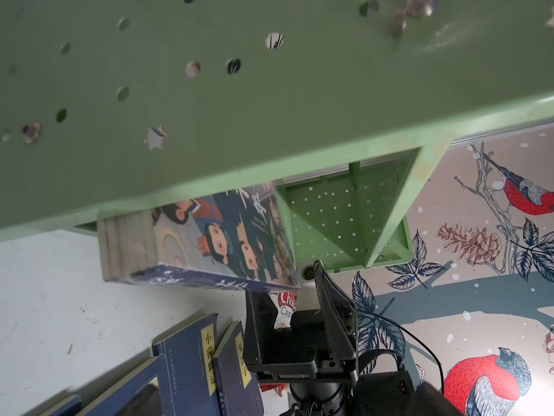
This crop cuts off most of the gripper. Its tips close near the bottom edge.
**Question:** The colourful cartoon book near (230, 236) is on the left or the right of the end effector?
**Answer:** left

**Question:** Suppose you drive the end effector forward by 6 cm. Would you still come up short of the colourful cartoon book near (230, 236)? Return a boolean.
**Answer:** true

